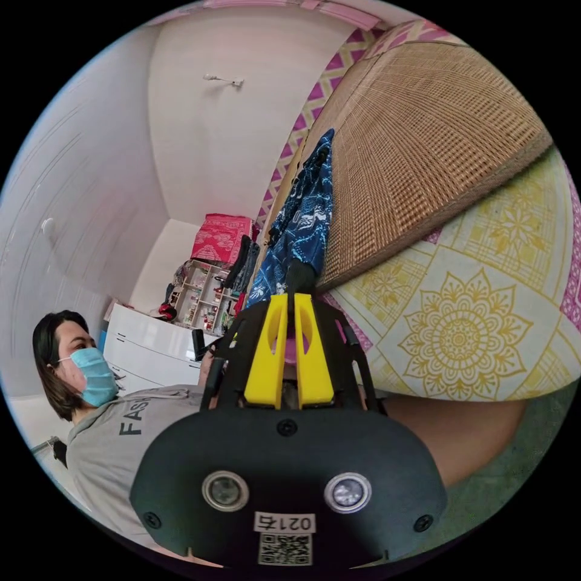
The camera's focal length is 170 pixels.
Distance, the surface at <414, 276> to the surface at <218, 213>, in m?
3.662 m
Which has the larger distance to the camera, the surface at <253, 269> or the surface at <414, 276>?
the surface at <253, 269>
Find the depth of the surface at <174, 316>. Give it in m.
2.541 m
